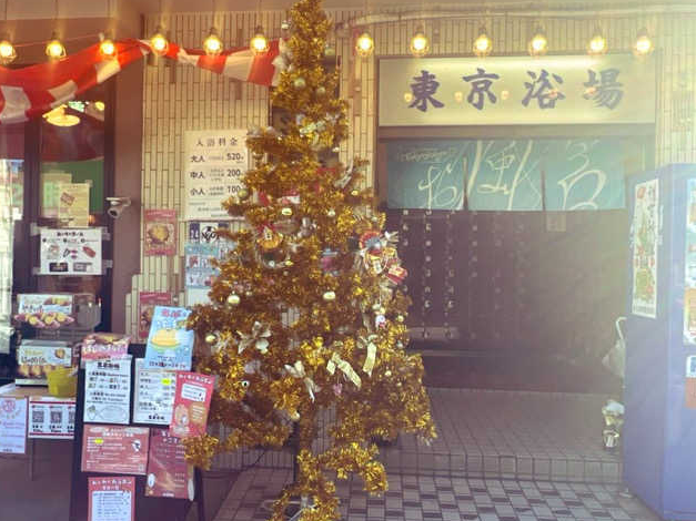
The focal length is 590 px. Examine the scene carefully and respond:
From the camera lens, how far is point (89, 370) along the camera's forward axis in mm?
3518

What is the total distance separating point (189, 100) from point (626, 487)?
16.9 ft

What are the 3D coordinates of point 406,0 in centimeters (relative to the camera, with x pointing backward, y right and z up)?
(-572, 56, 250)

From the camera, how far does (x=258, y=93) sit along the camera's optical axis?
5.66 metres

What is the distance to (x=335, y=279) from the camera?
3.41 meters

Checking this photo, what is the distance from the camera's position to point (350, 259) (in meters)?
3.54

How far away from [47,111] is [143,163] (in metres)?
0.94

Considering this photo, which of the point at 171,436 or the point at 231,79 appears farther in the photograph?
the point at 231,79

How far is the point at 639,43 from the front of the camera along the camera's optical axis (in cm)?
518

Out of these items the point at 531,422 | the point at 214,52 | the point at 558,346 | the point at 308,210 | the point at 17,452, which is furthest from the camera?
the point at 558,346

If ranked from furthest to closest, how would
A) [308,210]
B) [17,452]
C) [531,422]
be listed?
[531,422] > [17,452] > [308,210]

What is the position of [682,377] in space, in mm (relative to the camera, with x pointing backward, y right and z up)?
(-4081, 2272, -797)

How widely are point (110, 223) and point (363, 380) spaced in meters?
3.53

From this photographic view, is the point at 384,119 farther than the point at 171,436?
Yes

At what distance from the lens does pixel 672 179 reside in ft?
13.4

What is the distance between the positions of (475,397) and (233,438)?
4265 mm

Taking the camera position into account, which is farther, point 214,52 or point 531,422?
point 531,422

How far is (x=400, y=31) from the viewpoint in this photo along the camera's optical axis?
225 inches

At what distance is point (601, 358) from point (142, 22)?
20.7ft

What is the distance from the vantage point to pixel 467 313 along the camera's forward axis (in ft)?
23.8

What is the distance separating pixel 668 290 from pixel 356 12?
3.76m

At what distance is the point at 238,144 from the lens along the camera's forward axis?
18.6ft

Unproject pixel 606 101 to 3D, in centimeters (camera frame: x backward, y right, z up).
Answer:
(-580, 250, 154)
